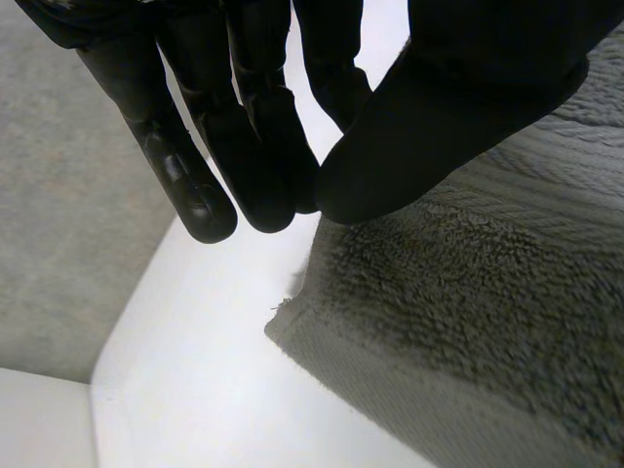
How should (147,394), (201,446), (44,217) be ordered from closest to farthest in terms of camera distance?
(201,446) < (147,394) < (44,217)

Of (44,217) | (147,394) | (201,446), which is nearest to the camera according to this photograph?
(201,446)

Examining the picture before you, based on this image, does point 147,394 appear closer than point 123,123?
Yes

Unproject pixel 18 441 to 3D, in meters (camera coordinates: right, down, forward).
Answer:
(-0.321, 0.222, 0.414)

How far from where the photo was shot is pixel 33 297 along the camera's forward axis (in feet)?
1.747

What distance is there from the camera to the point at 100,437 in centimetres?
45.7

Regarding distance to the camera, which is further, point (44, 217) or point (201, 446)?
point (44, 217)

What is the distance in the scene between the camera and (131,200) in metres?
0.574

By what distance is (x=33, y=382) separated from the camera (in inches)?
20.37

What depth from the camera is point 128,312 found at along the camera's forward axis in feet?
1.890

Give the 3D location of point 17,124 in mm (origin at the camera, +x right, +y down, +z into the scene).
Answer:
(-377, -144, 483)

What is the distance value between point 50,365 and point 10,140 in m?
0.321

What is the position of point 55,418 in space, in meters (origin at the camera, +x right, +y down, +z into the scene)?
(-0.321, 0.226, 0.472)

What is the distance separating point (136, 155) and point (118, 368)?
0.302 m

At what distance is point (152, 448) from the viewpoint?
35.9cm

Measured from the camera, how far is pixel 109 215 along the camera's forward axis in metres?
0.562

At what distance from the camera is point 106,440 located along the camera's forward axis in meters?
0.440

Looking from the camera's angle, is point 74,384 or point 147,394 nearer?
point 147,394

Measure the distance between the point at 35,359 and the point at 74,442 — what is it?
167 mm

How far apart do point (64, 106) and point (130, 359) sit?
346mm

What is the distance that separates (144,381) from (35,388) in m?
0.197

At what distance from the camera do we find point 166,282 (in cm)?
51.9

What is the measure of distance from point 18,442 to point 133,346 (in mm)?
146
